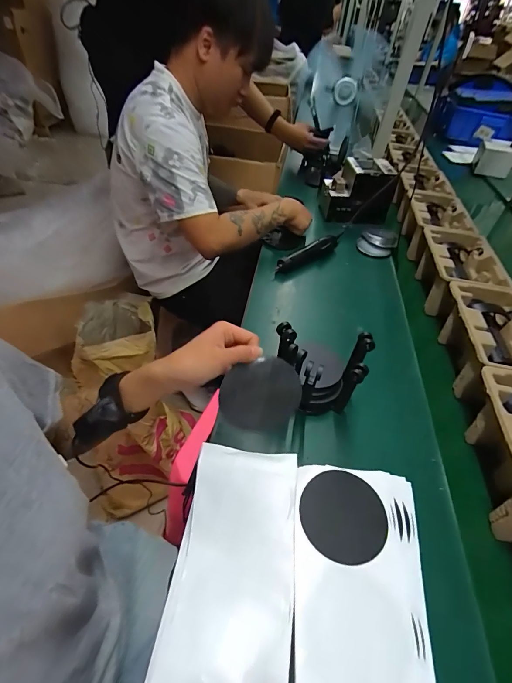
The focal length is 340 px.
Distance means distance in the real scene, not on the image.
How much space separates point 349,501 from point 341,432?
0.171 meters

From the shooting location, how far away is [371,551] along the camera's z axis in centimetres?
35.2

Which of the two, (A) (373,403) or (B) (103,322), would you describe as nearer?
(A) (373,403)

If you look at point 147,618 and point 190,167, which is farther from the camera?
point 190,167

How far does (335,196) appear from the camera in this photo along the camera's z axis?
3.178ft

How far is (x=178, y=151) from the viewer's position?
71.2 cm

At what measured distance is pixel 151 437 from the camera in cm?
91.9

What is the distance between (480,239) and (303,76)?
5.555ft

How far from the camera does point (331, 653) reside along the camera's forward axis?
30.4 centimetres

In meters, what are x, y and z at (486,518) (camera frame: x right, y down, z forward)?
(0.317, 0.243, 0.463)

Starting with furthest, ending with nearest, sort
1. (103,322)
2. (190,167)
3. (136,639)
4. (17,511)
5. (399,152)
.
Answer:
(399,152), (103,322), (190,167), (136,639), (17,511)

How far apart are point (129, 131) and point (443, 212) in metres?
0.814

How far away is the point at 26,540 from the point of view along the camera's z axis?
0.239 m

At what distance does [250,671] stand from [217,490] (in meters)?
0.156

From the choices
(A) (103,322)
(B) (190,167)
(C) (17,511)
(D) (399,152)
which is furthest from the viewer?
(D) (399,152)

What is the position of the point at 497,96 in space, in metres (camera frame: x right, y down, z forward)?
(1.177, -1.196, 1.644)

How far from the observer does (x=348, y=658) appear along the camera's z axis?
0.301 metres

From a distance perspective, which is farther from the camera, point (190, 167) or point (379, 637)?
point (190, 167)

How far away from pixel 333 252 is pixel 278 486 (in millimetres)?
660

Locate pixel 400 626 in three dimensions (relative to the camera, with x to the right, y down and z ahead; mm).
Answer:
(134, 264, 313)

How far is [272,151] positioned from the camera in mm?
1285

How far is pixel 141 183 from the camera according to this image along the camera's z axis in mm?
774

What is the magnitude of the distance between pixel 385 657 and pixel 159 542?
0.375 m
